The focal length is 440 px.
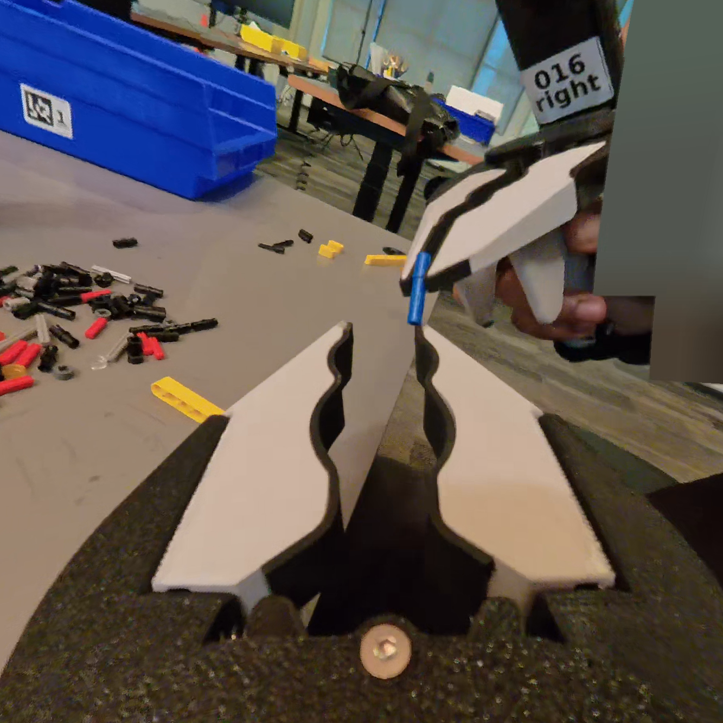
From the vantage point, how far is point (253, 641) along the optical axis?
0.173 feet

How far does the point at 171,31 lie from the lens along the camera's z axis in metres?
2.454

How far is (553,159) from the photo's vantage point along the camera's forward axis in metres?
0.176

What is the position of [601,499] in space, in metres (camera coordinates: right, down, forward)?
(0.042, 0.024, 0.072)

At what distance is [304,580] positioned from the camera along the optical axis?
0.070 metres

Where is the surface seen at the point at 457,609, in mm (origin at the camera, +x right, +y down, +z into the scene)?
(40, 103, 175)

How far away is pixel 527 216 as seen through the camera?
0.145m

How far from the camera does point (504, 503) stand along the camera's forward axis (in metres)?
0.073

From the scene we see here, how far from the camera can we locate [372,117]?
1485 millimetres

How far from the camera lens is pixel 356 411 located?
0.829ft

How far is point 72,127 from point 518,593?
0.509 m

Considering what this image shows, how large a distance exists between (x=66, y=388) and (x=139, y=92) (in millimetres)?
301

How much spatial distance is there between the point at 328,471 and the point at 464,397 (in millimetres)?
36

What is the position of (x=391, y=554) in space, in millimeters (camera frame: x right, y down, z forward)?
(14, 83, 184)

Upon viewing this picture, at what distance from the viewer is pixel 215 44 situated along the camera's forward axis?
268.8cm

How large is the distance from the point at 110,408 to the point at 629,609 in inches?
8.20
